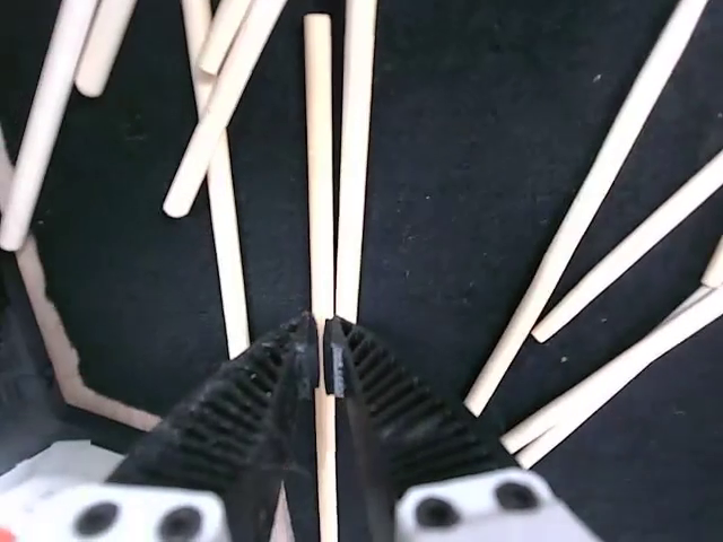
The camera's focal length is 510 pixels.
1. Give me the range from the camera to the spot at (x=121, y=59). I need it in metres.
roughly 0.113 m
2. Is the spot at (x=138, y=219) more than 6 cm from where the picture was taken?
yes
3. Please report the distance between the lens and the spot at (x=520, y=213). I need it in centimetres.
roughly 12.8 cm
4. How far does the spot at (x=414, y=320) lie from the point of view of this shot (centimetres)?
roughly 13.9 cm
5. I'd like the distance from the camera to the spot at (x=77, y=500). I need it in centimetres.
roughly 7.4 cm
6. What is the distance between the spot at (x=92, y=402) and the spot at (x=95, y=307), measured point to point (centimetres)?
roughly 3.1 cm
